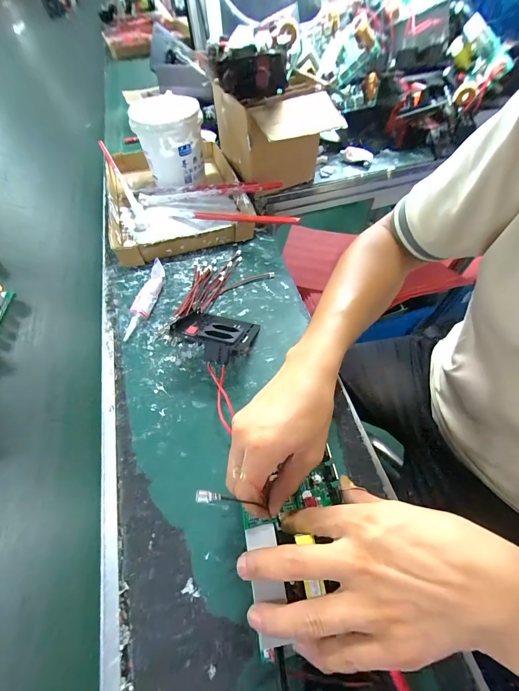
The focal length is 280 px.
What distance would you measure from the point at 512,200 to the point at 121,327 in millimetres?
450

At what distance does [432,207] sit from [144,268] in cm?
40.1

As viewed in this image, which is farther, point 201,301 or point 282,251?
point 282,251

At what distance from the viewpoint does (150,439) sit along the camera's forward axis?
1.041 ft

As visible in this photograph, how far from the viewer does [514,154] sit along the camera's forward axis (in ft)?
0.726

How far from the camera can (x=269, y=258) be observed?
462 millimetres

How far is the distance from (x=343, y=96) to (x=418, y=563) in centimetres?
77.6

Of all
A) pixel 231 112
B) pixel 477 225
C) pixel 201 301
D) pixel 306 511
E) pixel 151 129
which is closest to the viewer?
pixel 306 511

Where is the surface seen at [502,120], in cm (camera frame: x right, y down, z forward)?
(19.7, -18.3, 23.1)

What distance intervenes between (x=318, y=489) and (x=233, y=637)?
0.445ft

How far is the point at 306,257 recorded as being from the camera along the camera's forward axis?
3.429 feet

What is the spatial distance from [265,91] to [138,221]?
0.953 feet

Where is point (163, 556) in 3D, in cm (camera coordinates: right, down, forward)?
(-8.9, 19.6, 26.3)

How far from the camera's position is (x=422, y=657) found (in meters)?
0.159

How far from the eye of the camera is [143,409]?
33.7 centimetres

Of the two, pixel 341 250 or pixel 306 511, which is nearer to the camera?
pixel 306 511

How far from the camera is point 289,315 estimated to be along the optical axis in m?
0.409

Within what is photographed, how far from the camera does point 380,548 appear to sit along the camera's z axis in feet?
0.589

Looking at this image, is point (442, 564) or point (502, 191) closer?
point (442, 564)

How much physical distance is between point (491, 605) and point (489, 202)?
29.1cm

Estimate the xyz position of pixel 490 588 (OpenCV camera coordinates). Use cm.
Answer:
(12.3, 13.0, 15.1)

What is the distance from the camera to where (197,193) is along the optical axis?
1.724 ft

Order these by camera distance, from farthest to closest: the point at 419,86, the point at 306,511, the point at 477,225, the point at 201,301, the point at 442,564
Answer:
the point at 419,86, the point at 201,301, the point at 477,225, the point at 306,511, the point at 442,564
